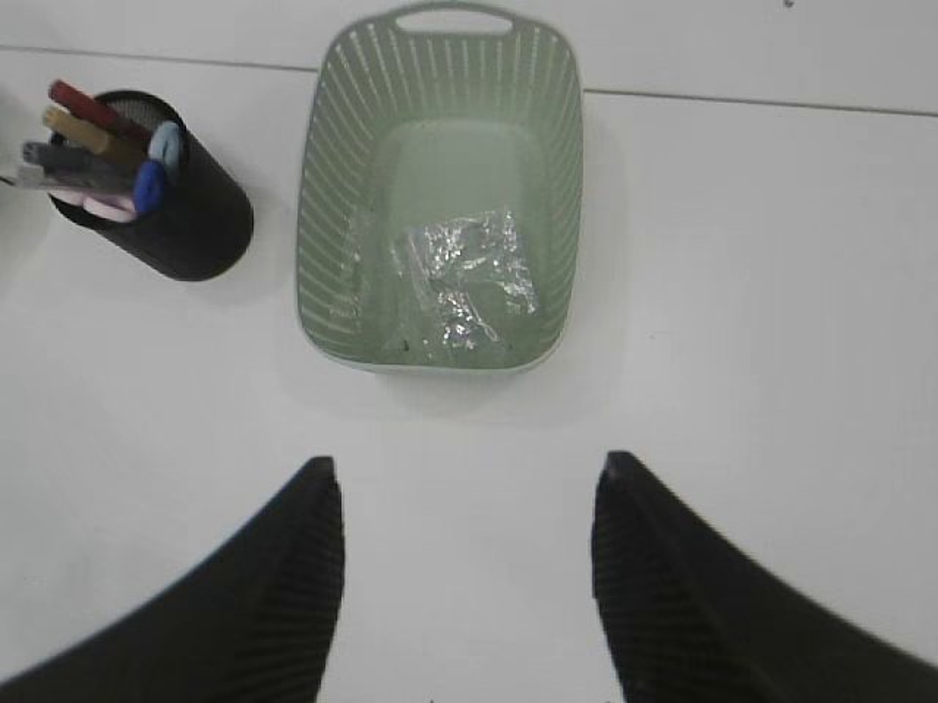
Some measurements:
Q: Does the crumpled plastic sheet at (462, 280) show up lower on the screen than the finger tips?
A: no
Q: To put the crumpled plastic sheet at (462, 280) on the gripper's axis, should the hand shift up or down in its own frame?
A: down
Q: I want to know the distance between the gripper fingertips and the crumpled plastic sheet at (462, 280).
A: 34.8 cm
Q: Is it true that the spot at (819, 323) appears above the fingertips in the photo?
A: yes
